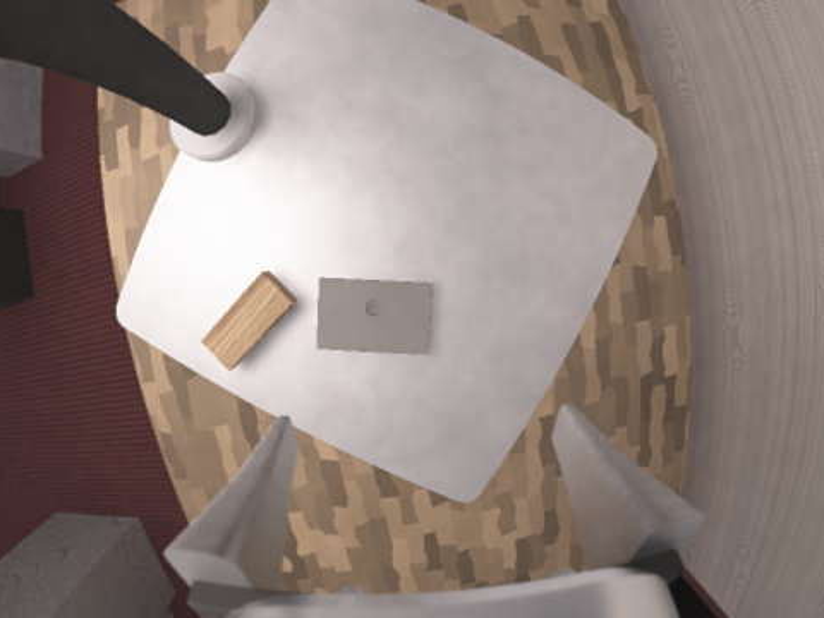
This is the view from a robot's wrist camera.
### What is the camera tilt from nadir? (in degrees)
8

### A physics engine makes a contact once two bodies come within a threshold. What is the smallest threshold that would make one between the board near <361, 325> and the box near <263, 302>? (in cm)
2.0

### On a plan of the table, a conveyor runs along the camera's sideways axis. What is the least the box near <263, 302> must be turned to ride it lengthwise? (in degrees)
45

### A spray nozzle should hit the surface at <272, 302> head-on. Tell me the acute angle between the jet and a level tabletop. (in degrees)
90

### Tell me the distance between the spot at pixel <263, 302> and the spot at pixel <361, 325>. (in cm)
9.0

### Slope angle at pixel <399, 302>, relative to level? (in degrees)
0

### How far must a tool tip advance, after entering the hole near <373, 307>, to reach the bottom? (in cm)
0.5

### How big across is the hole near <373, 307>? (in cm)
1.5

